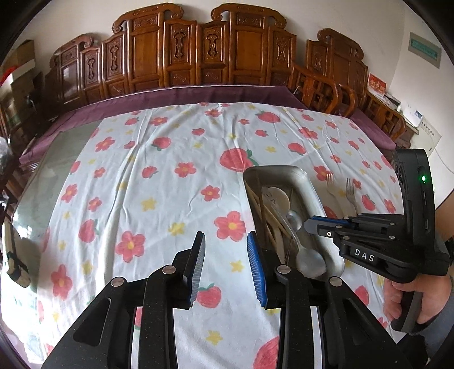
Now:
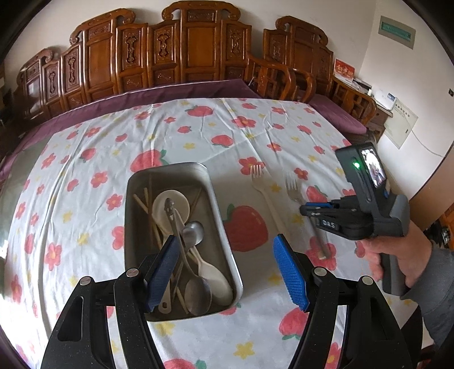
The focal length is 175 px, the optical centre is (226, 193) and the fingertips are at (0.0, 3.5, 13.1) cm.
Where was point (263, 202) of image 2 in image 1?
[335, 204]
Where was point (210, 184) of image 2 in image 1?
[309, 186]
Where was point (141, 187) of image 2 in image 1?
[251, 183]
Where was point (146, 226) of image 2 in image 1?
[258, 217]
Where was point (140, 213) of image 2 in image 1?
[252, 206]
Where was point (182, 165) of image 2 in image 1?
[284, 167]
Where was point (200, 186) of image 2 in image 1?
[291, 186]
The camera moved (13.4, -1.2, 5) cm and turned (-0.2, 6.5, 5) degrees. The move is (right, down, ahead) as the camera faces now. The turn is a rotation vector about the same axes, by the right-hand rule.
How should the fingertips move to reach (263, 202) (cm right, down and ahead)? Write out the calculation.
Match in image 1: (335, 204)
Lens distortion: too large to triangulate
Estimated depth ≈ 29.5 cm
Right of the camera = (x - centre x) × depth / focal length = (263 - 226) × 29.5 / 175 = 6.2 cm
Down from the camera = (y - centre y) × depth / focal length = (202 - 193) × 29.5 / 175 = 1.5 cm
Offset = (right, down, depth) - fingertips = (6.2, 1.5, 29.5) - (0.0, 3.5, 13.1) = (6.2, -2.0, 16.4) cm
Between the fingers? no
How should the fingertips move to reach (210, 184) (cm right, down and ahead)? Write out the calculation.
Match in image 1: (309, 186)
Lens distortion: too large to triangulate
Estimated depth ≈ 23.7 cm
Right of the camera = (x - centre x) × depth / focal length = (210 - 226) × 23.7 / 175 = -2.2 cm
Down from the camera = (y - centre y) × depth / focal length = (184 - 193) × 23.7 / 175 = -1.2 cm
Offset = (right, down, depth) - fingertips = (-2.2, -1.2, 23.7) - (0.0, 3.5, 13.1) = (-2.2, -4.7, 10.6) cm
Between the fingers? no
